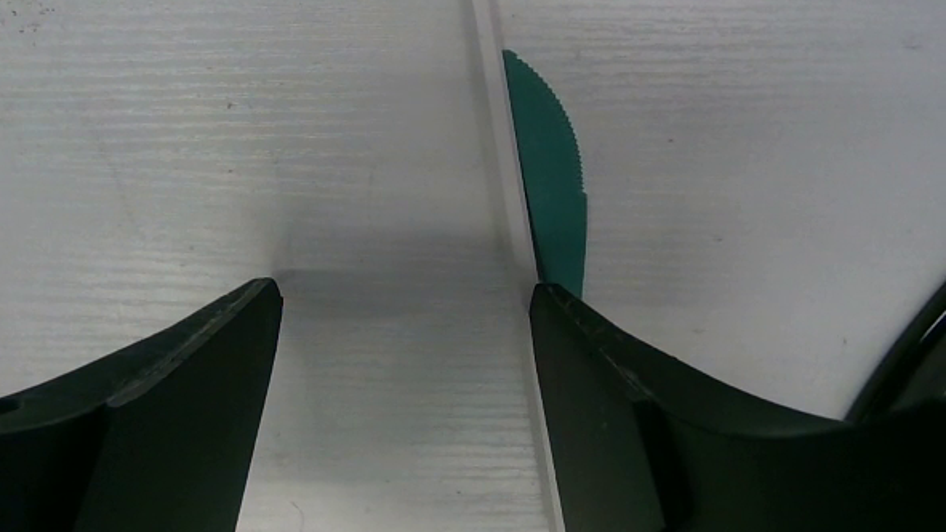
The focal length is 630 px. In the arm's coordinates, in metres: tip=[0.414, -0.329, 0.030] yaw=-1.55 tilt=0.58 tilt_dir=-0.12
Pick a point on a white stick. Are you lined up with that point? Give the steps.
White stick: at (485, 53)
Spot straight below the gripper: (403, 287)
Error right in the image ≈ 0.018 m
Error up in the image ≈ 0.056 m
Image right, in the arm's axes = (cos(yaw), sin(yaw)) = (cos(-1.55), sin(-1.55)) = (0.021, -1.000)
Image up, in the arm's axes = (-sin(yaw), cos(yaw)) = (1.000, 0.021)
Move = error right × image right + error up × image up = 0.018 × (0.021, -1.000) + 0.056 × (1.000, 0.021) = (0.056, -0.017) m
Goal = tip + move = (0.414, -0.329) + (0.056, -0.017) = (0.470, -0.346) m
Length of the move = √(0.056² + (-0.017)²) = 0.059 m
Lined up (within 0.02 m)? 0.059 ≥ 0.02, so no
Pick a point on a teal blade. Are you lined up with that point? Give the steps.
Teal blade: at (549, 172)
Spot straight below the gripper: (403, 287)
Error right in the image ≈ 0.035 m
Error up in the image ≈ 0.029 m
Image right, in the arm's axes = (cos(yaw), sin(yaw)) = (cos(-1.55), sin(-1.55)) = (0.021, -1.000)
Image up, in the arm's axes = (-sin(yaw), cos(yaw)) = (1.000, 0.021)
Move = error right × image right + error up × image up = 0.035 × (0.021, -1.000) + 0.029 × (1.000, 0.021) = (0.030, -0.034) m
Goal = tip + move = (0.414, -0.329) + (0.030, -0.034) = (0.444, -0.363) m
Length of the move = √(0.030² + (-0.034)²) = 0.045 m
Lined up (within 0.02 m)? 0.045 ≥ 0.02, so no
